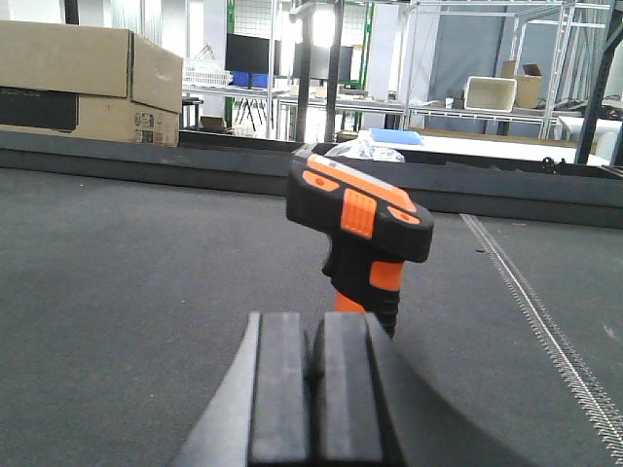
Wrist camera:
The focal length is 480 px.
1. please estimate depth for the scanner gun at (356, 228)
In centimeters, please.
About 30.8 cm.
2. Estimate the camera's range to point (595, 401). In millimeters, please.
About 394 mm.
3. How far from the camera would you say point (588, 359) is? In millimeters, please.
About 454 mm.
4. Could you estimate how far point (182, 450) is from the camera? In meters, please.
About 0.073 m.
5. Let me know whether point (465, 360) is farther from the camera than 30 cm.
Yes.
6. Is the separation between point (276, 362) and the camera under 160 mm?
Yes.
